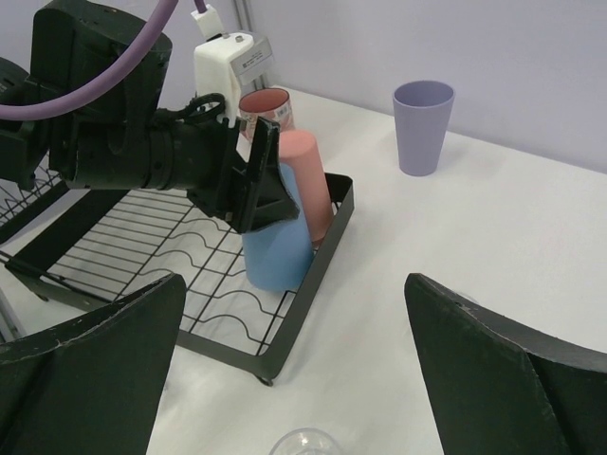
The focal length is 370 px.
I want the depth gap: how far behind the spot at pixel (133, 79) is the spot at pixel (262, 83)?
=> Roughly 74.1 cm.
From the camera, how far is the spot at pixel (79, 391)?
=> Somewhere near 7.8 cm.
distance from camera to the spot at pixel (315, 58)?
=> Close to 79.9 cm.
